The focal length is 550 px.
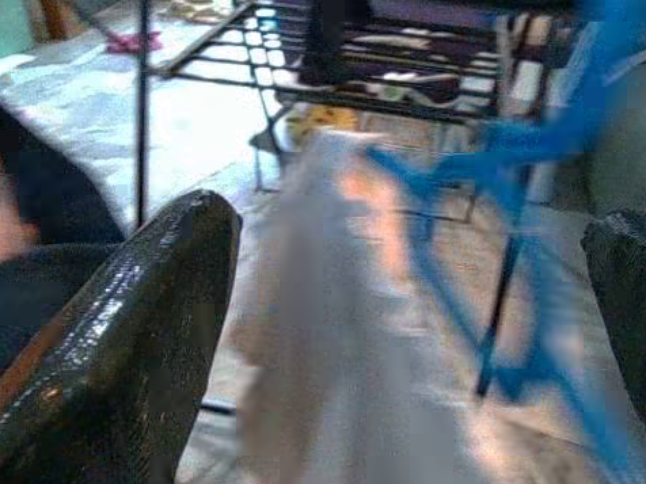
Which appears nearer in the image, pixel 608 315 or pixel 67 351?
pixel 67 351

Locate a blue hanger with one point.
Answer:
(529, 151)

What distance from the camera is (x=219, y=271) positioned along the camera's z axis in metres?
0.094

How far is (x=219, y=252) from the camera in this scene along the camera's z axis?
94 mm

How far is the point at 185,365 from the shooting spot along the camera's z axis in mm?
81

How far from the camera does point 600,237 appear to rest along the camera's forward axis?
0.094 meters

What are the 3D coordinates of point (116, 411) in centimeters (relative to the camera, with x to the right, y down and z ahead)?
(-2.3, 1.9, 6.4)

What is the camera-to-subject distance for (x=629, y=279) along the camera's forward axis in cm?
8.5

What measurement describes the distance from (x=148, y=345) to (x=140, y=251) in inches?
0.54

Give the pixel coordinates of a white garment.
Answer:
(341, 340)

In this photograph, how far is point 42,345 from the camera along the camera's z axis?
6.4cm

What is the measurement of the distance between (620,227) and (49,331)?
8.4 centimetres

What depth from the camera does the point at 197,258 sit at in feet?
0.273

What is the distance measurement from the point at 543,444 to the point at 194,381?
95.3 cm

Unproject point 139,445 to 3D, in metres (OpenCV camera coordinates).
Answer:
(-0.022, 0.025, 0.070)

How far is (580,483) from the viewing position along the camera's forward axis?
852mm

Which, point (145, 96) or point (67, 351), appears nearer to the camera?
point (67, 351)

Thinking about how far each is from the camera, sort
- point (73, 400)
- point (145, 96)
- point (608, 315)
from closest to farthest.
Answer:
1. point (73, 400)
2. point (608, 315)
3. point (145, 96)
